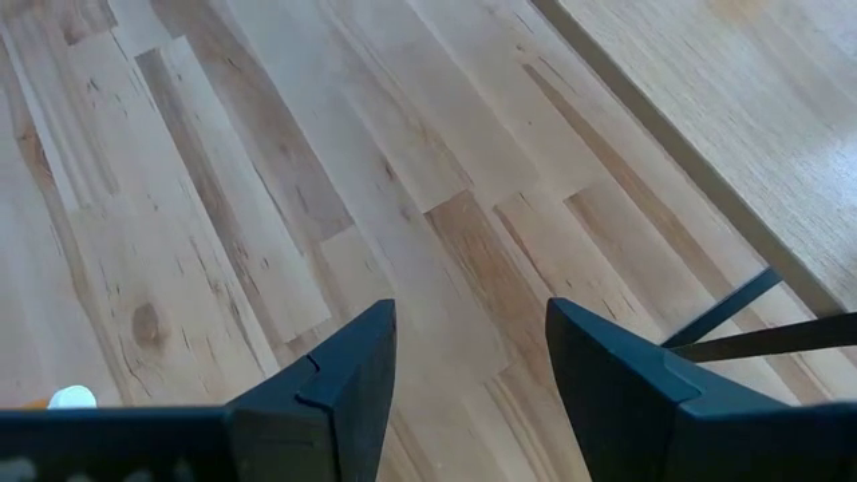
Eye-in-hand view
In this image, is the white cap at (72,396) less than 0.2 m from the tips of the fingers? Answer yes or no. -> no
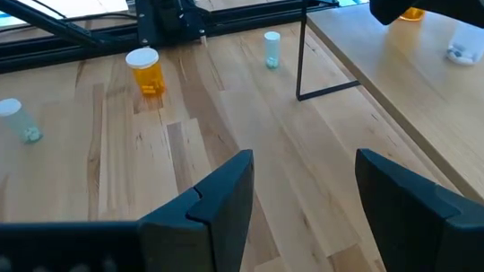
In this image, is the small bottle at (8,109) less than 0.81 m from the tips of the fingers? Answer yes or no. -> yes
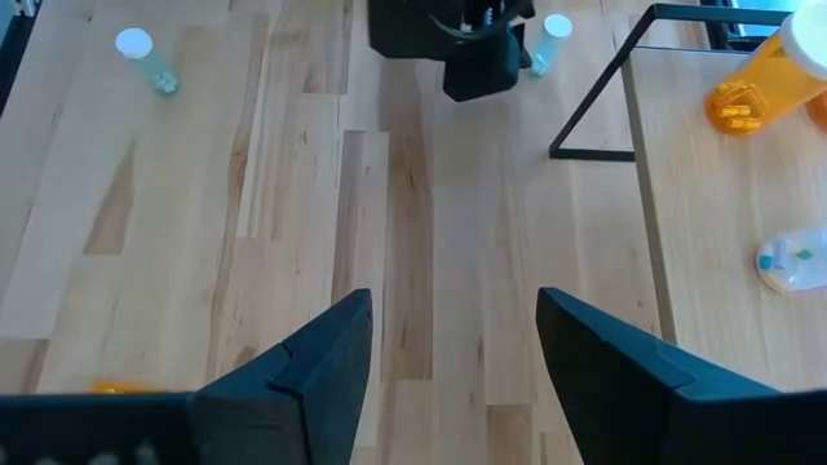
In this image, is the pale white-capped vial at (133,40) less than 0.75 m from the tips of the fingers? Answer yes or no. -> yes
